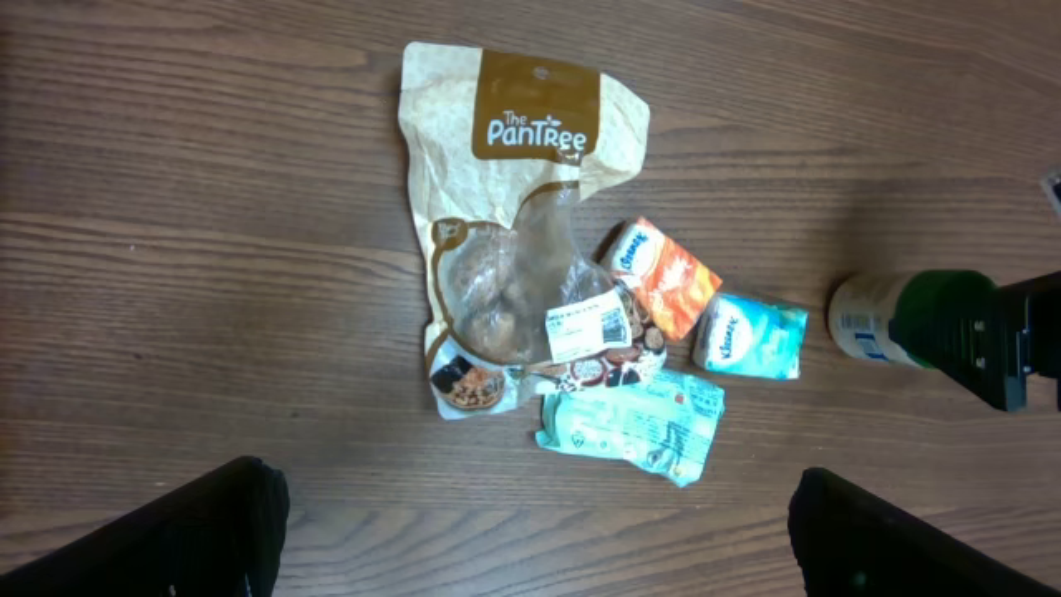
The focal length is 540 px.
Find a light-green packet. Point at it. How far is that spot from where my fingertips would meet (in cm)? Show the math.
Where the fingertips would meet: pixel (526, 490), depth ~ 9.5 cm
Light-green packet: pixel (642, 423), depth ~ 34.5 cm
Forward = object depth - fingertip depth = 34.5 - 9.5 = 25.0 cm
Right of the fingertips ~ 7.1 cm
Down from the fingertips ~ 4.5 cm
Total distance = sqrt(forward**2 + right**2 + down**2) = sqrt(25.0**2 + 7.1**2 + 4.5**2) = 26.4 cm
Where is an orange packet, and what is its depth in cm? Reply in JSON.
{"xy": [672, 282], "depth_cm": 35.1}
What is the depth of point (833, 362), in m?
0.42
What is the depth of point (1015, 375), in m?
0.28
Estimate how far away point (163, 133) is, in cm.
30.4
